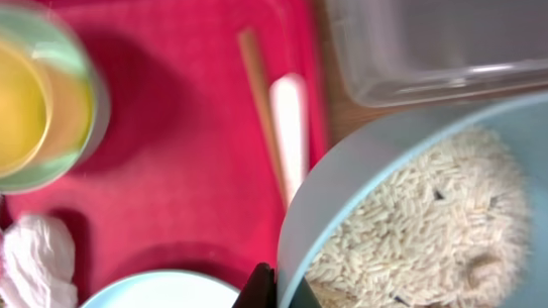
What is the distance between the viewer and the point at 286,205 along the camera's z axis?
0.256 meters

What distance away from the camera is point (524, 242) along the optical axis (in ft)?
0.340

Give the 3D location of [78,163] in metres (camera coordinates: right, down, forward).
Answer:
(-0.140, 0.007, 0.235)

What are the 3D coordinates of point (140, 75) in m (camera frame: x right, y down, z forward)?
(-0.104, -0.061, 0.255)

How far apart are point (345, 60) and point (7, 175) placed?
9.04 inches

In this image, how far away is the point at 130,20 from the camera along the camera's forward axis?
0.252 metres

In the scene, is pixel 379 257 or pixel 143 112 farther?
pixel 143 112

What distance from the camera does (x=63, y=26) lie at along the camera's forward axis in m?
0.252

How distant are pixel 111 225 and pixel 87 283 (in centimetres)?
5.3

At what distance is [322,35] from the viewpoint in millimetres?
256

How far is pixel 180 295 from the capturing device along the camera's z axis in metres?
0.262

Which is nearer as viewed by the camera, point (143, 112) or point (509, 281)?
point (509, 281)

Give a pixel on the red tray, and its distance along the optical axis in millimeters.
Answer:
(189, 158), 260 millimeters

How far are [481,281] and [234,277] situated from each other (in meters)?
0.198

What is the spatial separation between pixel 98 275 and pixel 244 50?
0.216 m

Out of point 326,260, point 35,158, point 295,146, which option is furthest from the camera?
point 295,146

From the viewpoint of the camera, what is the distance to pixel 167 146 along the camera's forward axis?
0.259 m

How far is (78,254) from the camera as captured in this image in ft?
0.867
